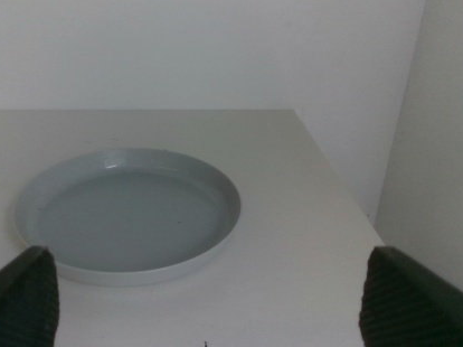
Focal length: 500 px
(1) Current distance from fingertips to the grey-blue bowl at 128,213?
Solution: 32.2 cm, roughly.
